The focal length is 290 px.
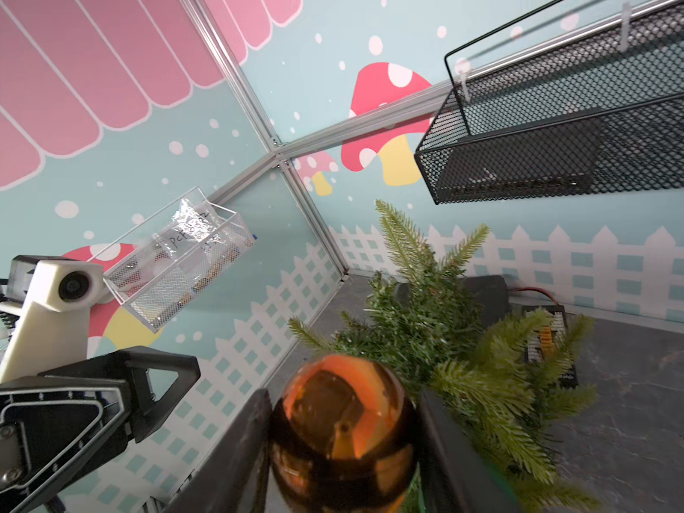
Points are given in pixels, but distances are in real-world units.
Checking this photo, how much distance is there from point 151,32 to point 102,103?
18.0 centimetres

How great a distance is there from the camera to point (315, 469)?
0.072 metres

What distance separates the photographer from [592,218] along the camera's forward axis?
1.498 feet

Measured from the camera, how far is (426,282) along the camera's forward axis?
0.720ft

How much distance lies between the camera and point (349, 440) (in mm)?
74

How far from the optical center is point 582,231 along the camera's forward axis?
18.84 inches

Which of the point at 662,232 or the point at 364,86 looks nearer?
the point at 662,232

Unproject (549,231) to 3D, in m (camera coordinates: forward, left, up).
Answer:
(0.512, -0.375, 0.042)

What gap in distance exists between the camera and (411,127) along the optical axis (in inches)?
21.40

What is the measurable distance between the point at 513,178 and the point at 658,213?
28.2cm

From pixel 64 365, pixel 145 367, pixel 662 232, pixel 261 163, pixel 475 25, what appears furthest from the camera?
pixel 261 163

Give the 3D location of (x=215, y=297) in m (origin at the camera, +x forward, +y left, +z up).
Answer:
(0.740, 0.324, -0.097)

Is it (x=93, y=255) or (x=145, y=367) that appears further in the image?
(x=93, y=255)

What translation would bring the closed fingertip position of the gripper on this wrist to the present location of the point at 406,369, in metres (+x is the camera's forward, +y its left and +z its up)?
(0.100, -0.042, -0.023)

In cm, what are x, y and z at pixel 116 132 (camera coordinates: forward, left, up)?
(58.0, 45.7, 23.4)

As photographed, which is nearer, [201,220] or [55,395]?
[55,395]

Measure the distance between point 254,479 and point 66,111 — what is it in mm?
736

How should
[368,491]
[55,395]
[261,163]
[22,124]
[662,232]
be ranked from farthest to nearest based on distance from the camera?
1. [261,163]
2. [22,124]
3. [662,232]
4. [55,395]
5. [368,491]

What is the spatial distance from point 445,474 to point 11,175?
0.749 meters

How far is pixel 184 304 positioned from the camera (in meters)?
0.563

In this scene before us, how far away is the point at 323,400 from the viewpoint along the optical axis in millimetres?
82

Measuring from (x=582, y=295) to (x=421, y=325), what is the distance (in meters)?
0.526

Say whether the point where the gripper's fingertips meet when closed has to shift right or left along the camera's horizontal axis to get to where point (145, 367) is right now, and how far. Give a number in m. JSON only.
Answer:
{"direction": "left", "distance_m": 0.157}

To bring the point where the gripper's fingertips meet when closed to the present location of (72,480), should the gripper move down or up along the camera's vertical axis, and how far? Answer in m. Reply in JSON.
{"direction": "down", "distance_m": 0.074}

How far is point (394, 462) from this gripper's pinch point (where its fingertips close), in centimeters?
2.5

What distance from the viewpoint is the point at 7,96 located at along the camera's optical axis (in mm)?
481

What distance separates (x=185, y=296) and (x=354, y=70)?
52.1 centimetres
